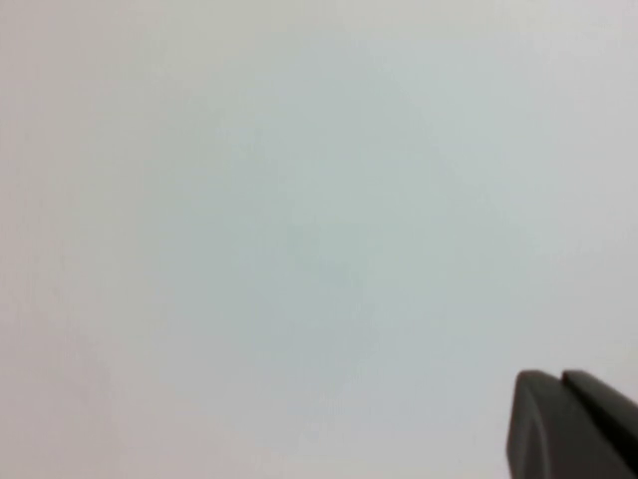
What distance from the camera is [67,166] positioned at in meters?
0.433

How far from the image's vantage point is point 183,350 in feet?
1.519

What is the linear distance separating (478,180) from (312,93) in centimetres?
12.5

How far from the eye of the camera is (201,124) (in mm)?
415

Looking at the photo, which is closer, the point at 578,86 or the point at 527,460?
the point at 527,460

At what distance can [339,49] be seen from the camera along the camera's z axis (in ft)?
1.287

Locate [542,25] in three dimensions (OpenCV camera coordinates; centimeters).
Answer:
(14.3, -13.7, 37.6)

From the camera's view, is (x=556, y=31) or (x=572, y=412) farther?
(x=556, y=31)

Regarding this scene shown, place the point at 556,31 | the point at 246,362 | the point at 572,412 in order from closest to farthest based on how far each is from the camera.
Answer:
the point at 572,412 < the point at 556,31 < the point at 246,362

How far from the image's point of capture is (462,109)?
39.3 centimetres

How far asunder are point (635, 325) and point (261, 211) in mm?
271

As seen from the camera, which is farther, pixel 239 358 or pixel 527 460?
pixel 239 358

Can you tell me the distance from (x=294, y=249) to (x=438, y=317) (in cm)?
11.3

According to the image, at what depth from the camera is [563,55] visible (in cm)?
37.8

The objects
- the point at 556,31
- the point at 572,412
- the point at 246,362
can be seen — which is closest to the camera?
the point at 572,412

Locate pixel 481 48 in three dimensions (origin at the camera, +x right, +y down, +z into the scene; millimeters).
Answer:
(108, -125, 383)

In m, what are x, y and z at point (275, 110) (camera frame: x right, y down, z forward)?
(-0.024, -0.092, 0.407)

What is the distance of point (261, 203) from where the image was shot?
1.392 feet

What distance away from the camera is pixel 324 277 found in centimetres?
43.3

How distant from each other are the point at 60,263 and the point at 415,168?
0.271 metres

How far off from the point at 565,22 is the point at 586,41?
0.058ft

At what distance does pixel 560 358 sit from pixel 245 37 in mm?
310

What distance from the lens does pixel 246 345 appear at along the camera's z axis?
45.5 cm
